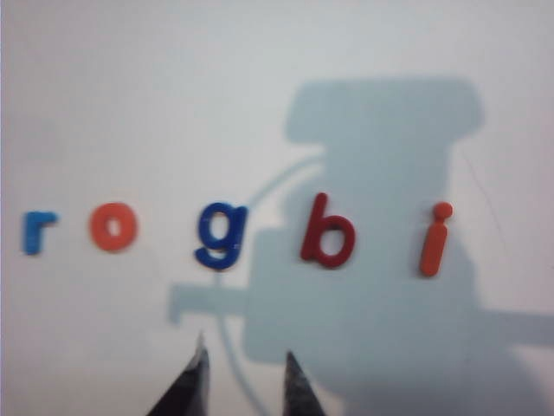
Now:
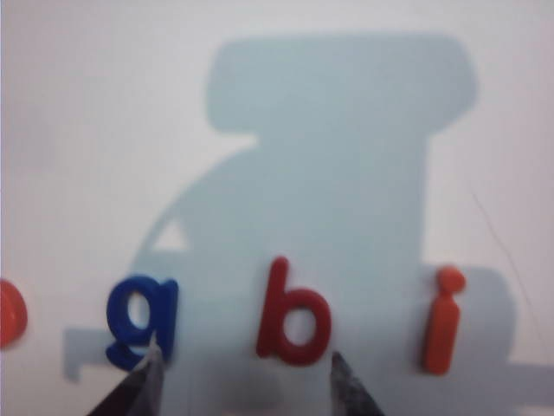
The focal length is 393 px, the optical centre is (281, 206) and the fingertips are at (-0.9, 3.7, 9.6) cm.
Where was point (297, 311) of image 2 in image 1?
[331, 231]
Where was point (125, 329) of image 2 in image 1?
[209, 238]
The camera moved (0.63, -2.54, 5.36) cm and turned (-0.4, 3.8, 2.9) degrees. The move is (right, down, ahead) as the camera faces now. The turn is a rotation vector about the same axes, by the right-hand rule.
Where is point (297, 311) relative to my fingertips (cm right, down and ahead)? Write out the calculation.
Match in image 1: (331, 231)
Lens distortion: small
Without the rotation = (331, 231) rotated by (0.4, -3.8, -2.9) degrees = (306, 226)
Shift in y = 226 - 311 = -85 px
Pixels from centre = 226 - 206 = 20 px
Depth = (focal length * move down - pixels from centre * move ahead) / shift = (393 * (-2.54) - 20 * 5.36) / (-85) = (-998.22 - 107.2) / (-85) = -1105.42 / (-85) = 13.0 cm
Right of the camera = (x - centre x) * depth / focal length = (297 - 281) * 13.0 / 393 = 0.5 cm
Down from the camera = (y - centre y) * depth / focal length = (311 - 206) * 13.0 / 393 = 3.5 cm
From the fingertips = (right, down, depth) - fingertips = (0.5, 3.5, 13.0) - (-0.9, 3.7, 9.6) = (1.4, -0.2, 3.4) cm
Would closing now pinch that exact spot? no
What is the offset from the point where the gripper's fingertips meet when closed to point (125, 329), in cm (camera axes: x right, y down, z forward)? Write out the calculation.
Match in image 1: (209, 238)
Lens distortion: small
Without the rotation = (209, 238) rotated by (0.4, -3.8, -2.9) degrees = (183, 240)
Shift in y = 240 - 329 = -89 px
Pixels from centre = 240 - 206 = 34 px
Depth = (focal length * move down - pixels from centre * move ahead) / shift = (393 * (-2.54) - 34 * 5.36) / (-89) = (-998.22 - 182.24) / (-89) = -1180.46 / (-89) = 13.3 cm
Right of the camera = (x - centre x) * depth / focal length = (125 - 281) * 13.3 / 393 = -5.3 cm
Down from the camera = (y - centre y) * depth / focal length = (329 - 206) * 13.3 / 393 = 4.2 cm
From the fingertips = (right, down, depth) - fingertips = (-5.3, 4.2, 13.3) - (-0.9, 3.7, 9.6) = (-4.4, 0.5, 3.7) cm
Would closing now pinch that exact spot? no
